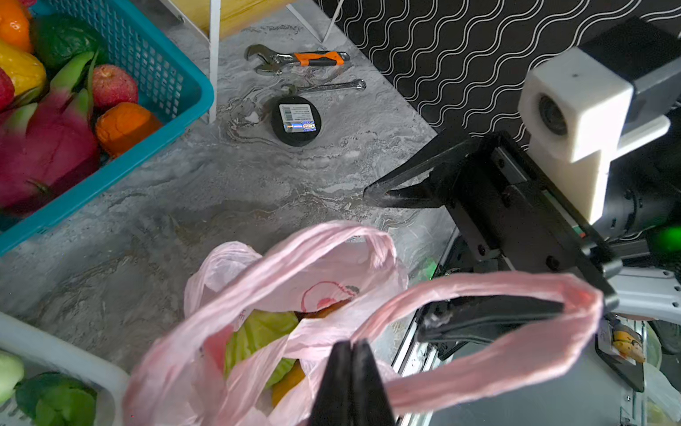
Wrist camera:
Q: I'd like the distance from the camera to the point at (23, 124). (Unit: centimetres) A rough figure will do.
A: 28 centimetres
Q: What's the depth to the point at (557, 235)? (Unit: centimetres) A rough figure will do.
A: 15 centimetres
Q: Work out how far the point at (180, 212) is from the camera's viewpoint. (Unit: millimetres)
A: 402 millimetres
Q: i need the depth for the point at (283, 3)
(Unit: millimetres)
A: 366 millimetres
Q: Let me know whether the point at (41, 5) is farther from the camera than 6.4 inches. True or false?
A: true
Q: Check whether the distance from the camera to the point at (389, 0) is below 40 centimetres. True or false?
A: false
